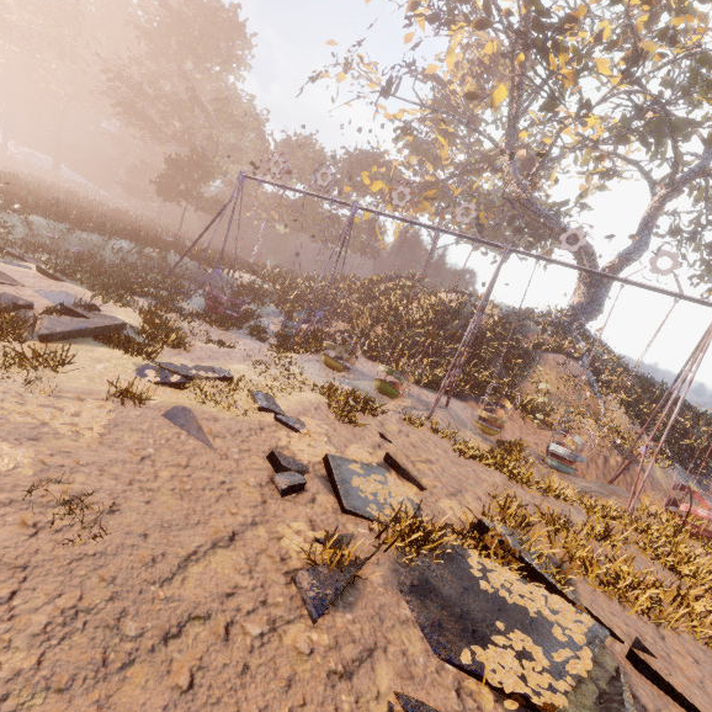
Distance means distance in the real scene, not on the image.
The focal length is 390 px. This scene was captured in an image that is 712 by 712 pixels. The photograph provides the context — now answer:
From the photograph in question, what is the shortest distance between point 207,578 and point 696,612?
25.3ft

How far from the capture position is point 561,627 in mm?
4970

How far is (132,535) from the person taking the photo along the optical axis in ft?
13.2

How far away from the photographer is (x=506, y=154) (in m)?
23.7

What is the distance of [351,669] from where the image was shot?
3738 mm

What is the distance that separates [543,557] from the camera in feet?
21.1

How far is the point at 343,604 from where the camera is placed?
4463 mm

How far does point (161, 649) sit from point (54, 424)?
3.85 m

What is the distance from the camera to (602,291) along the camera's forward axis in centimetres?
2554

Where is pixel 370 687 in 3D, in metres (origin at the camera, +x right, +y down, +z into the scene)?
(0.13, 3.14, 3.62)

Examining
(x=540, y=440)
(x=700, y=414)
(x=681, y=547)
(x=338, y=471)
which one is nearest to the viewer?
(x=338, y=471)

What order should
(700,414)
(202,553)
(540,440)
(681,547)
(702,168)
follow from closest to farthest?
(202,553), (681,547), (540,440), (700,414), (702,168)

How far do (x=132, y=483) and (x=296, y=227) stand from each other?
5492 cm

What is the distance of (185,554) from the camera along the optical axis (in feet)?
13.9

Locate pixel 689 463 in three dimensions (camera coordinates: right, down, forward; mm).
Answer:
(15843, 5171, 18870)

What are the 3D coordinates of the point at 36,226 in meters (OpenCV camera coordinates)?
(-15.52, -6.26, 19.07)

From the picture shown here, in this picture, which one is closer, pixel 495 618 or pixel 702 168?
pixel 495 618

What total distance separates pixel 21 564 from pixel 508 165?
1050 inches

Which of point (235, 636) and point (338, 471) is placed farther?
point (338, 471)

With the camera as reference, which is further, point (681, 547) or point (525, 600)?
point (681, 547)

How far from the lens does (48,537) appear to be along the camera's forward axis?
3584mm

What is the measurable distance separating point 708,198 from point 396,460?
3325 cm

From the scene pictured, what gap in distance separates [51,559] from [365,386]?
38.8 ft
